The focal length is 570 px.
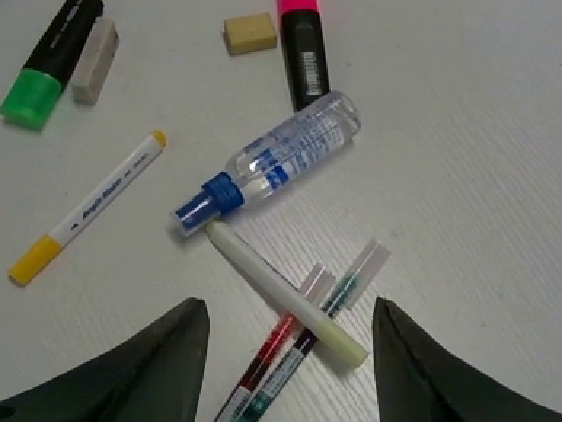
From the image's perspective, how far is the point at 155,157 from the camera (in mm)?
369

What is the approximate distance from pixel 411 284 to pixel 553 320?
9.1 centimetres

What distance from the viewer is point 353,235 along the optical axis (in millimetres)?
353

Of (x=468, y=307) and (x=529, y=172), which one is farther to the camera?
(x=529, y=172)

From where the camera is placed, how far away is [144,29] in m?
0.410

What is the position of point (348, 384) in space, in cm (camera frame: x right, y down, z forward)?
(3.8, 9.8, 31.5)

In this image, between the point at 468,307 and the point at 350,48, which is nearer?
the point at 468,307

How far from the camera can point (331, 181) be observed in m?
0.368

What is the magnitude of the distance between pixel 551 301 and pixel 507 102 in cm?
14.6

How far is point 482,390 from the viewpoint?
0.279ft

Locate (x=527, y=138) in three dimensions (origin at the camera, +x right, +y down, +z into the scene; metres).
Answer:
(0.171, -0.050, 0.389)

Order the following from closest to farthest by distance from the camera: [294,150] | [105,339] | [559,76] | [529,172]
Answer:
[105,339] → [294,150] → [529,172] → [559,76]

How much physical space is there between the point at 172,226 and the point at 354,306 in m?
0.120

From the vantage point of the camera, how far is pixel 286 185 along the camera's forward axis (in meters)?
0.366

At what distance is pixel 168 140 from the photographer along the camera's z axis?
1.230ft

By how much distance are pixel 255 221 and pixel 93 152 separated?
112 millimetres

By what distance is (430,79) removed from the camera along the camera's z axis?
1.328 ft

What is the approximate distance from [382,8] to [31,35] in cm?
24.8

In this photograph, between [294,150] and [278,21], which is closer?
[294,150]

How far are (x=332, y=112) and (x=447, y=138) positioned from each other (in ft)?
0.286

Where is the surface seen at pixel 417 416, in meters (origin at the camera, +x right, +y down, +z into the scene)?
(0.022, 0.033, 0.087)

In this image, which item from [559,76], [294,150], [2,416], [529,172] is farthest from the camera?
[559,76]

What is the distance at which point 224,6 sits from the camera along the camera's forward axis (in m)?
0.422
